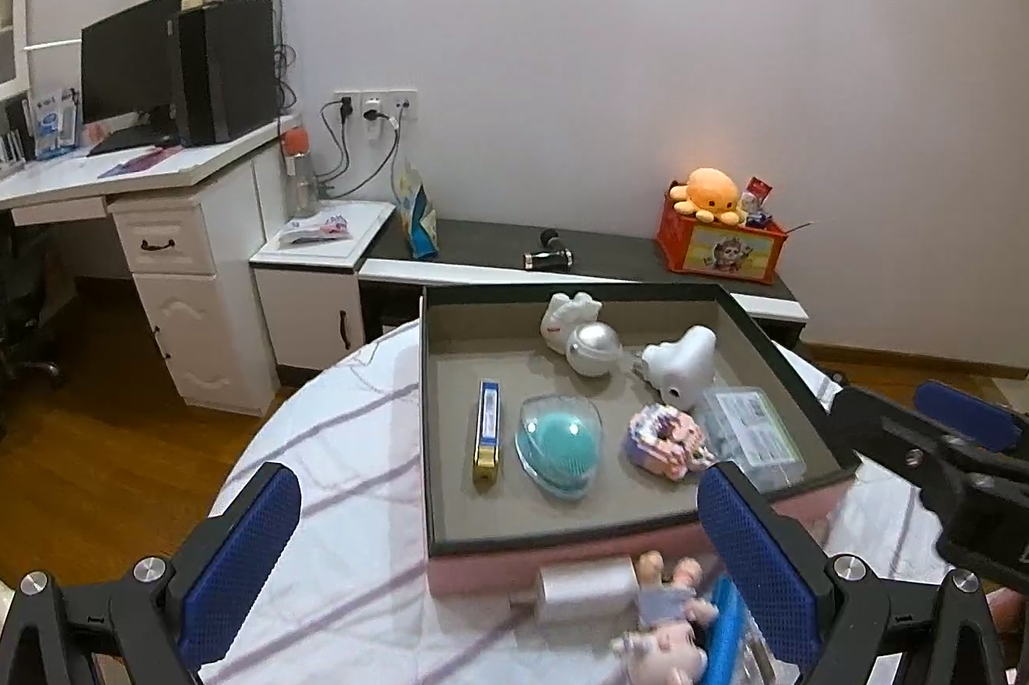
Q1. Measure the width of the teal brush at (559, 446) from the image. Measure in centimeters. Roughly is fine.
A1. 5 cm

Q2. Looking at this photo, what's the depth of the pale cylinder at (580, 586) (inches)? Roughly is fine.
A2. 8 in

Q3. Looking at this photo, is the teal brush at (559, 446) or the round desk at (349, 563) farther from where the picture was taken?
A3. the teal brush

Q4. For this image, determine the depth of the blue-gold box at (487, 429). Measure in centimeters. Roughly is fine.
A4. 31 cm

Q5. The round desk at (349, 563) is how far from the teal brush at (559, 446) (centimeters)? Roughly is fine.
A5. 14 cm

